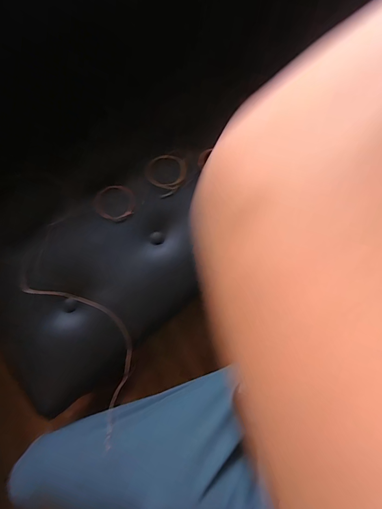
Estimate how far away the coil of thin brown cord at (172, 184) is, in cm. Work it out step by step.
Edge pixels: (164, 154), (163, 197)
Real span ~ 6.9 cm
Span in pixels = sqrt((164 - 163)**2 + (197 - 154)**2) = 43 px
Focal length ~ 320 px
Distance from the camera = focal length * real span / span in pixels = 320 * 6.9 / 43 = 51.3 cm
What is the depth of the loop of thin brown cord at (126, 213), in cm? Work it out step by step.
Edge pixels: (93, 203), (134, 203)
Real span ~ 6.4 cm
Span in pixels = 134 - 93 = 41 px
Distance from the camera = focal length * real span / span in pixels = 320 * 6.4 / 41 = 50.0 cm
